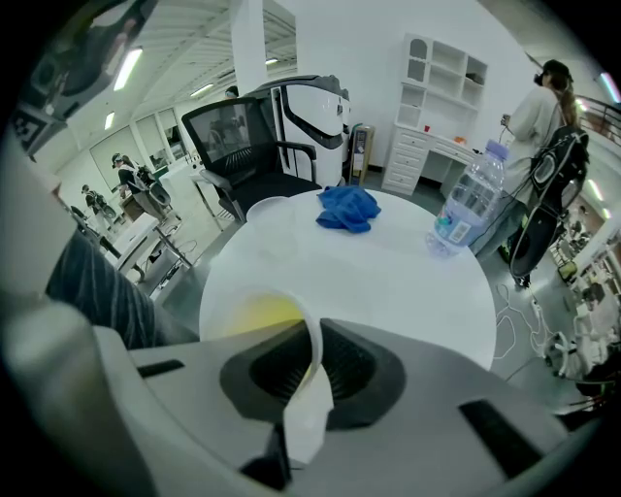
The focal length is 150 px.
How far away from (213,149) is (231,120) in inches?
8.56

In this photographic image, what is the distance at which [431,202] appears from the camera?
1496 millimetres

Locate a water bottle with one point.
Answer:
(471, 210)

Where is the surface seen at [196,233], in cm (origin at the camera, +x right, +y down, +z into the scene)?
(-158.5, -17.4, 160.9)

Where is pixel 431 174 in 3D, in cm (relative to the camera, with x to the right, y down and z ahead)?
(168.7, -106.3, 168.3)

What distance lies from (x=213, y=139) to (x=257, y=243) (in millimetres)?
810

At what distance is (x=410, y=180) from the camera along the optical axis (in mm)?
1416

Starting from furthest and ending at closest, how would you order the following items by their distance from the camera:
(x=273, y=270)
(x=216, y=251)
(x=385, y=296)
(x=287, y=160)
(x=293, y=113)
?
(x=216, y=251), (x=287, y=160), (x=293, y=113), (x=273, y=270), (x=385, y=296)

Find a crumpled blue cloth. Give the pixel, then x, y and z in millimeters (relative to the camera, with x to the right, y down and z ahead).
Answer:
[348,208], at (56, -66, 244)

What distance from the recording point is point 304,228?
0.270 m

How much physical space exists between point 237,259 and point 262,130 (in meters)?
0.954

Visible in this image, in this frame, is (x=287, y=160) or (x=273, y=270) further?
(x=287, y=160)

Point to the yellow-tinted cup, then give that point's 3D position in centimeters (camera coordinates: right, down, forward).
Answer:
(255, 315), at (-5.4, 6.2, 11.8)

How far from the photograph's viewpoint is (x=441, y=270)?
194mm

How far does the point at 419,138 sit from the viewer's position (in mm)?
1070

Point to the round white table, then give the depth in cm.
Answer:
[388, 282], 19.0 cm

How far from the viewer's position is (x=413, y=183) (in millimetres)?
1431

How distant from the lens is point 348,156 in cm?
162.3

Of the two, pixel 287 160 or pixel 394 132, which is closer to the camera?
pixel 287 160

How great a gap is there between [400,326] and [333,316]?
0.276 feet

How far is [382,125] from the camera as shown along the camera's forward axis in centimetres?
149.4
